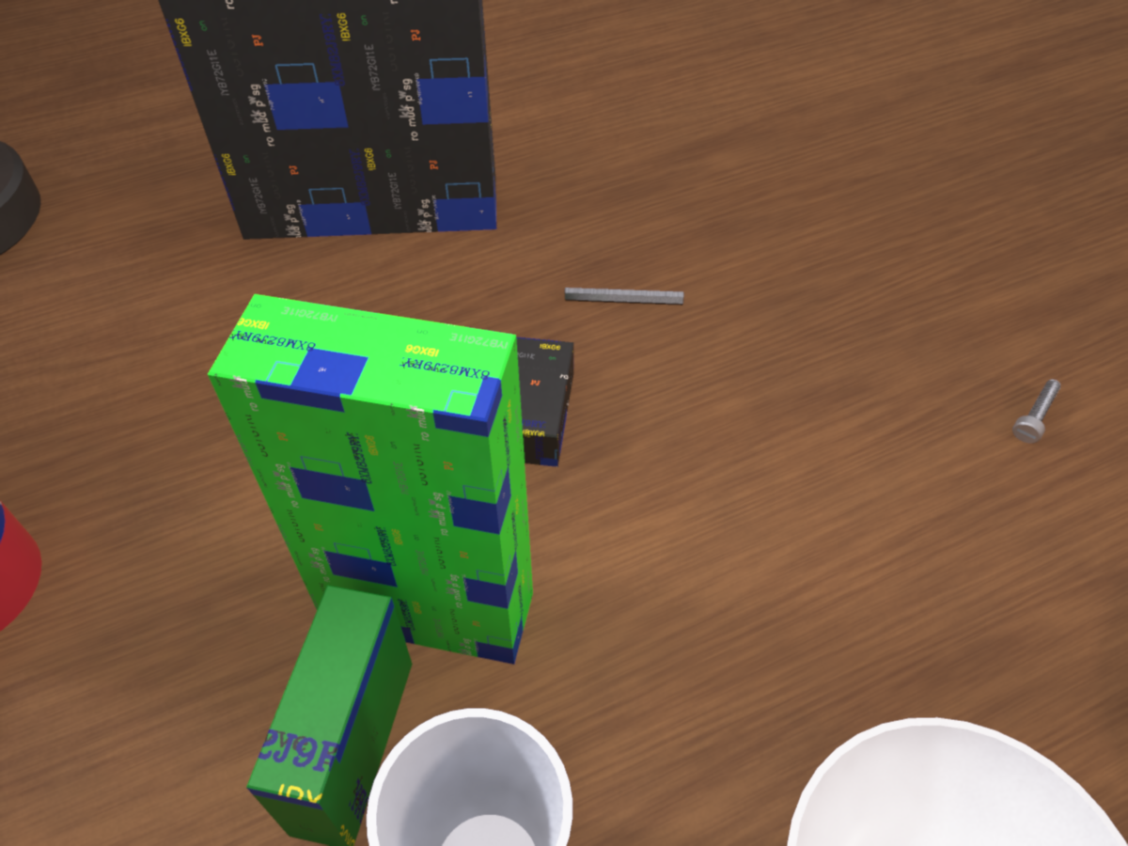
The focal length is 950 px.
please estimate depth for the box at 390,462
13.1 inches

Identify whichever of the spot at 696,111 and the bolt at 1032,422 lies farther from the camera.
The spot at 696,111

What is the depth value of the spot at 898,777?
15.8 inches

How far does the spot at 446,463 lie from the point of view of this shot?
12.8 inches

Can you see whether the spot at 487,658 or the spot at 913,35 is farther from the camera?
The spot at 913,35

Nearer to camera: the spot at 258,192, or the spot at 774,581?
The spot at 774,581

